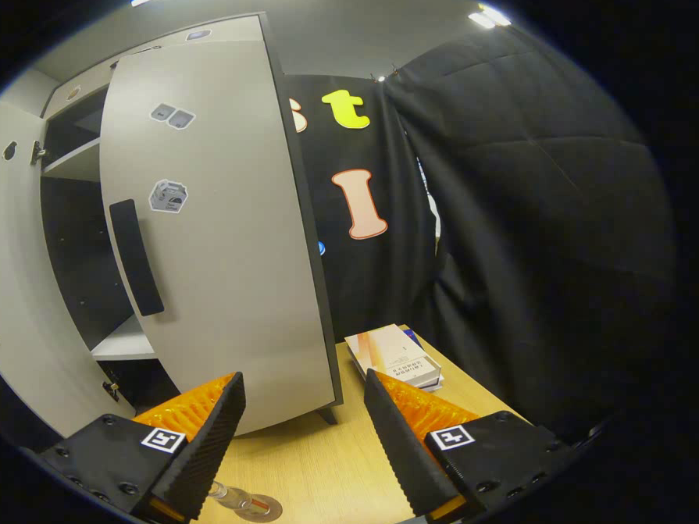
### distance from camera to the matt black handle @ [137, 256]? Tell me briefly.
About 217 mm.

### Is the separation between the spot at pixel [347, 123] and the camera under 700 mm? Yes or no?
No.

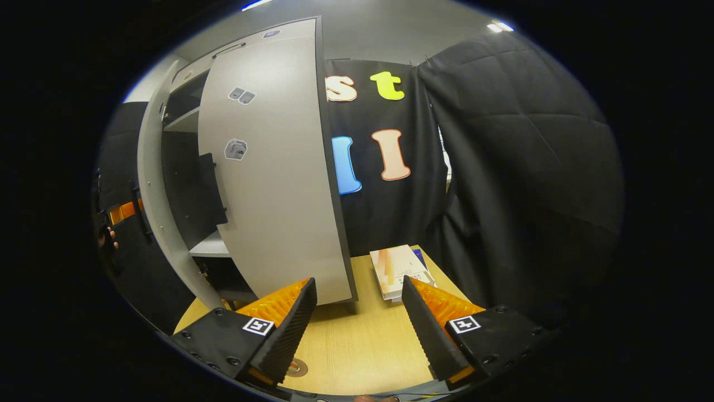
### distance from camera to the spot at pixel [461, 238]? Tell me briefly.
About 837 mm.

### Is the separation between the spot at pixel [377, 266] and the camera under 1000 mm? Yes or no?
Yes.

